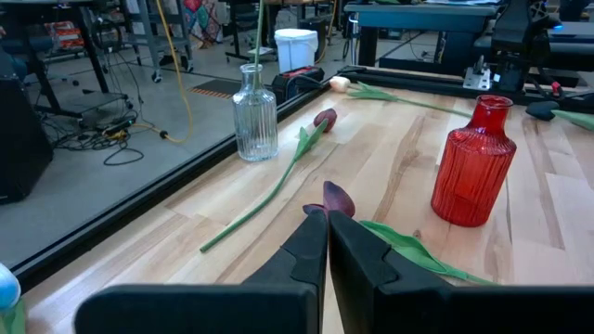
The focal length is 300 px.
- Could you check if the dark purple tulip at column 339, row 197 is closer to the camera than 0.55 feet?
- No.
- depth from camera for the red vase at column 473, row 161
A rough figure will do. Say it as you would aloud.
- One foot.
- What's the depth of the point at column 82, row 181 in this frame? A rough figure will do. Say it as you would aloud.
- Six feet.
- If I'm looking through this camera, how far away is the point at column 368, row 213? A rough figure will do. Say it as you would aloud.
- One foot.
